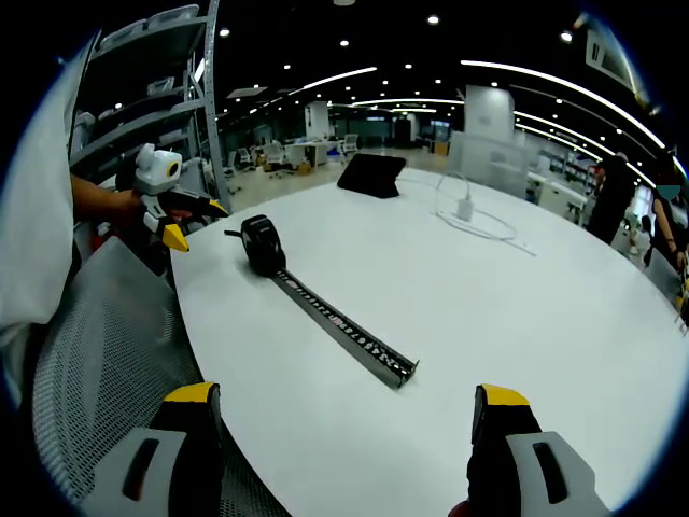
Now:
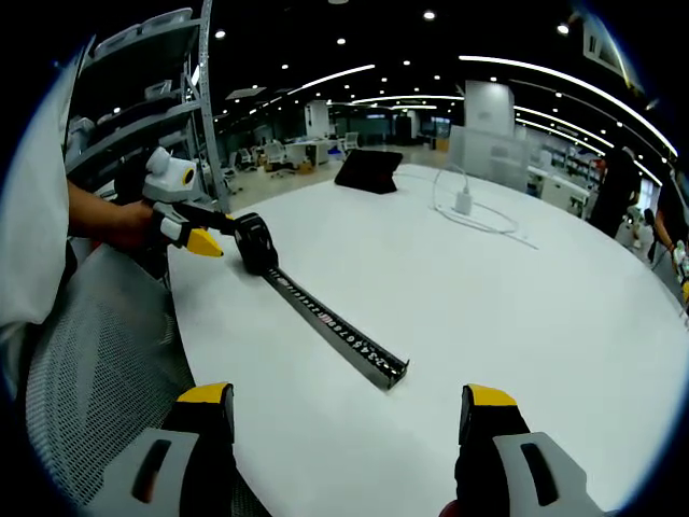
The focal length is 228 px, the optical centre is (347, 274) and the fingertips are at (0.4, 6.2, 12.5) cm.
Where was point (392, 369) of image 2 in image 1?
[402, 369]
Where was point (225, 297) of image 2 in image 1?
[232, 298]
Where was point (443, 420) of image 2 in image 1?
[451, 420]
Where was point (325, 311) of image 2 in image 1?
[335, 314]
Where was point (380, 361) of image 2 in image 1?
[391, 361]
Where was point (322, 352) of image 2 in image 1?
[331, 353]
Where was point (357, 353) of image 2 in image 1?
[369, 354]
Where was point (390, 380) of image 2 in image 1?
[401, 380]
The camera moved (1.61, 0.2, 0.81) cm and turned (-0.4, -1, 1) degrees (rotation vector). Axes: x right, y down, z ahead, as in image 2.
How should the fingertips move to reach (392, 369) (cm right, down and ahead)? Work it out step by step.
In image 1: (402, 369)
Lens distortion: too large to triangulate
Depth by eye ≈ 18.0 cm
Right of the camera ≈ 3.8 cm
Down from the camera ≈ 8.0 cm
From the fingertips = (right, down, depth) − fingertips = (3.8, 8.0, 18.0) − (0.4, 6.2, 12.5) = (3.4, 1.8, 5.5) cm
Between the fingers? no
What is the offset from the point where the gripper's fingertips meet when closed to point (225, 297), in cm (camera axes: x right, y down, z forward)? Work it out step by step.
In image 1: (232, 298)
Lens distortion: too large to triangulate
Depth by eye ≈ 29.0 cm
Right of the camera ≈ -17.2 cm
Down from the camera ≈ 3.2 cm
From the fingertips = (right, down, depth) − fingertips = (-17.2, 3.2, 29.0) − (0.4, 6.2, 12.5) = (-17.6, -3.0, 16.5) cm
Between the fingers? no
